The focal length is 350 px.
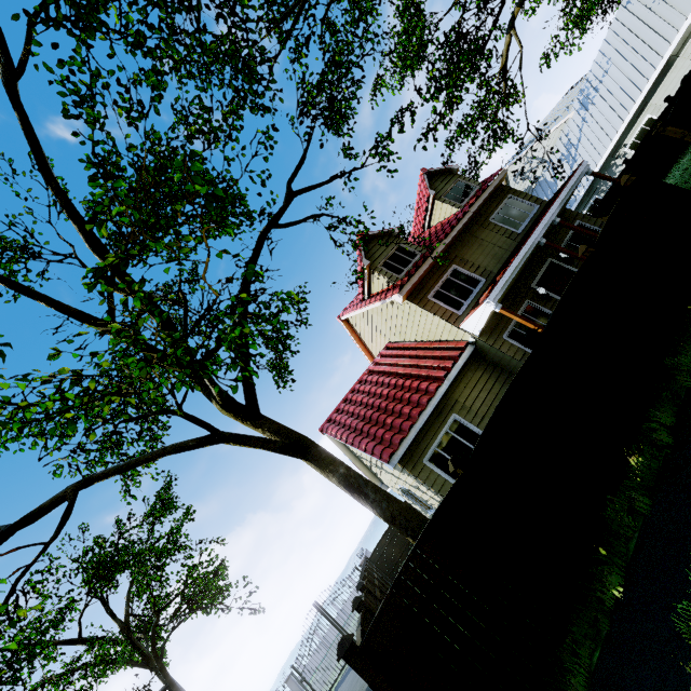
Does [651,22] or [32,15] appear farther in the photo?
[651,22]

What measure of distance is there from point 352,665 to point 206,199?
19.3 ft

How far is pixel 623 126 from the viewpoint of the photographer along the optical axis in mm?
19156

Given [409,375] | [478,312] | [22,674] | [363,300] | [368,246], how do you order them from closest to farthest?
[22,674] → [478,312] → [409,375] → [368,246] → [363,300]

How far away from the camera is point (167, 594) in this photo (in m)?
20.4

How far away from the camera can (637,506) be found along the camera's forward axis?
15.1 feet

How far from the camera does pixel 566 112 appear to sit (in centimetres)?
2403

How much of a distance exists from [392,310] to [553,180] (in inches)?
806

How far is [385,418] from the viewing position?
480 inches

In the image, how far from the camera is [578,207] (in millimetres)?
24125

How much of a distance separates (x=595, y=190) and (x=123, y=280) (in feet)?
90.0

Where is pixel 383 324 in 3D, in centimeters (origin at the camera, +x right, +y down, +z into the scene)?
(173, -95, 1561)

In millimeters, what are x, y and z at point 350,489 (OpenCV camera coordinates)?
(113, 3354, 8039)

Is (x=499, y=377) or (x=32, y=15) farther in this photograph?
(x=499, y=377)

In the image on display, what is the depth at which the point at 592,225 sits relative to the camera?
1430 centimetres

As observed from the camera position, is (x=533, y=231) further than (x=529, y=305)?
No

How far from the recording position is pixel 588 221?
14.4 metres

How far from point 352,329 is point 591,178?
18486 mm

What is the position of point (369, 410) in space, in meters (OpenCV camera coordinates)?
(0.93, 2.50, 13.24)

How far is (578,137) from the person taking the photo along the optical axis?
22.5 m

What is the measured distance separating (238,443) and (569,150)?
1106 inches

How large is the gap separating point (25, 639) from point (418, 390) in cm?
1072

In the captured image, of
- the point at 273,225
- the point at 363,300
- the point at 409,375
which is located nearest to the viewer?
the point at 273,225
